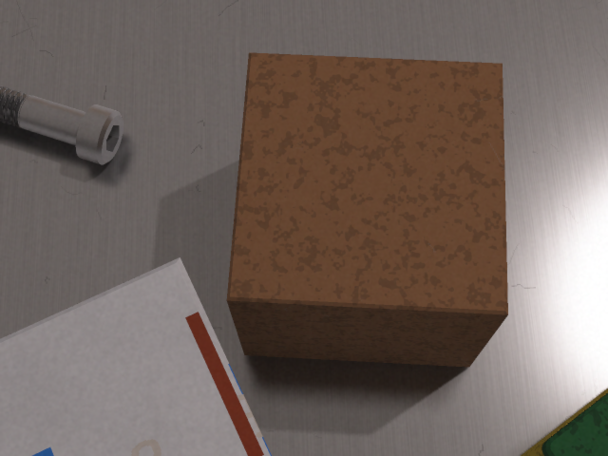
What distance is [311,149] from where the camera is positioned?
0.242 metres

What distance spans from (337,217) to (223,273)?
7.2 cm

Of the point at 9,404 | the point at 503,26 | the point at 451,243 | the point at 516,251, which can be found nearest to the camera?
the point at 9,404

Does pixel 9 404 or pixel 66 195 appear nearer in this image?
pixel 9 404

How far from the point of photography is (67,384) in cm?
11.5

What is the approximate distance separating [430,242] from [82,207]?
0.129 meters

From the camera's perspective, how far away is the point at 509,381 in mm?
282

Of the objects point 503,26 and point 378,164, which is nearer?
point 378,164

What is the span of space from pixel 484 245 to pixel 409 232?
0.063ft

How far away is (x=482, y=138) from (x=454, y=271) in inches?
1.50

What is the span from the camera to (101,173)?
1.014 feet

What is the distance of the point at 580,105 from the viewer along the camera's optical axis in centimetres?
31.6

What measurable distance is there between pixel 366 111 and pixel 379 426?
0.319 feet

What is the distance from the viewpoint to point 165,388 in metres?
0.114

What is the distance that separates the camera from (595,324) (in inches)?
11.35

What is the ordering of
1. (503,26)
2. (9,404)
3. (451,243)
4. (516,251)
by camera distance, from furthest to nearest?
(503,26)
(516,251)
(451,243)
(9,404)

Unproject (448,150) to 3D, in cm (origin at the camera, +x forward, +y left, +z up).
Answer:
(24.1, -3.8, 2.0)

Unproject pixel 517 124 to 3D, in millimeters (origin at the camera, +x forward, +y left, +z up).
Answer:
(313, -73, 35)

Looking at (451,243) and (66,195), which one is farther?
(66,195)

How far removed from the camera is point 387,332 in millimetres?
249

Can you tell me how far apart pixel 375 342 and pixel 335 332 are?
14 mm

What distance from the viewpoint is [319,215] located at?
235 mm

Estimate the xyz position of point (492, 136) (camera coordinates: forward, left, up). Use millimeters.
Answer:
(243, -50, 24)
